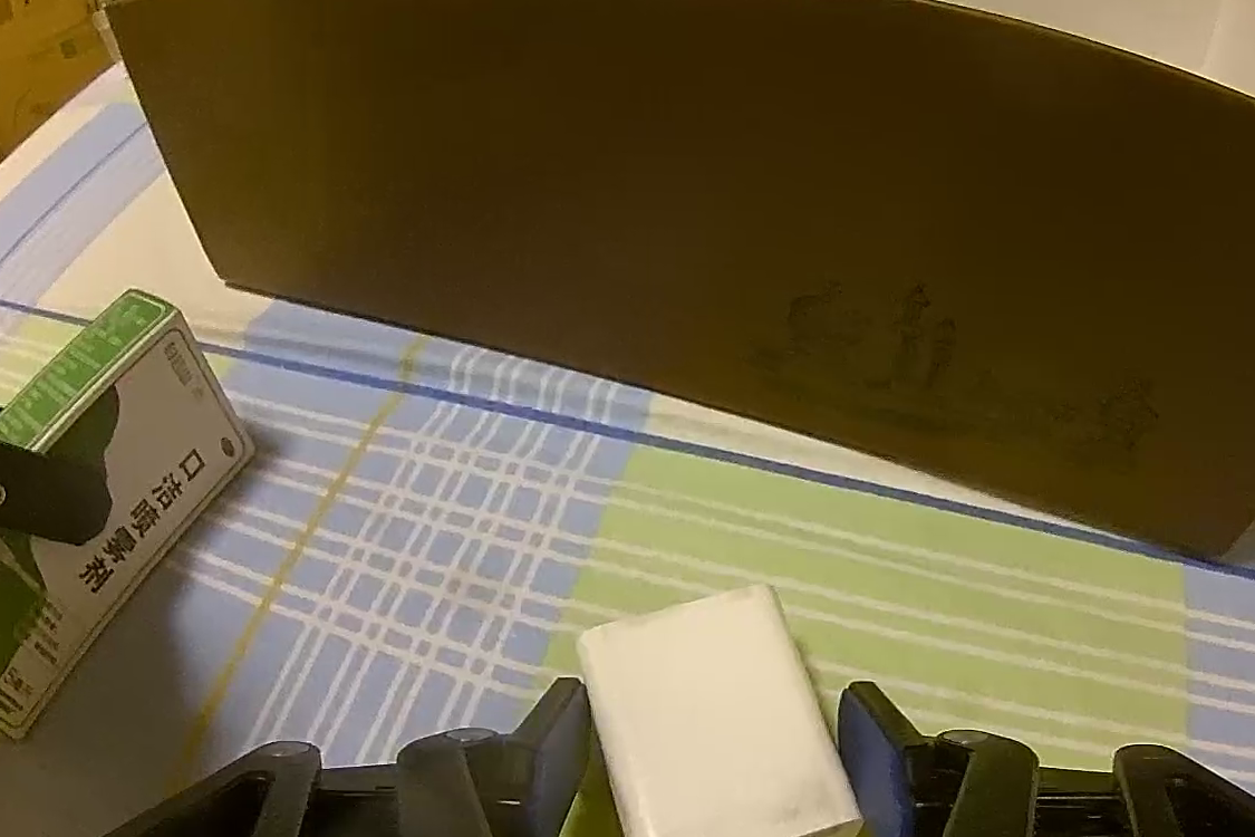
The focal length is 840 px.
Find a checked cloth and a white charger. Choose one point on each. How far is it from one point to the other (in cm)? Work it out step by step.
Checked cloth: pixel (830, 532), depth ≈ 20.0 cm
White charger: pixel (718, 733), depth ≈ 12.9 cm
Difference across the image ≈ 4.0 cm
Depth difference = 20.0 - 12.9 = 7.1 cm
Straight-line distance = sqrt(difference across the image^2 + depth difference^2) = sqrt(4.0^2 + 7.1^2) = 8.1 cm
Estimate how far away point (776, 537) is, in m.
0.200
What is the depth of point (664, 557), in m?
0.197
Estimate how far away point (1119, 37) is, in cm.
29.5
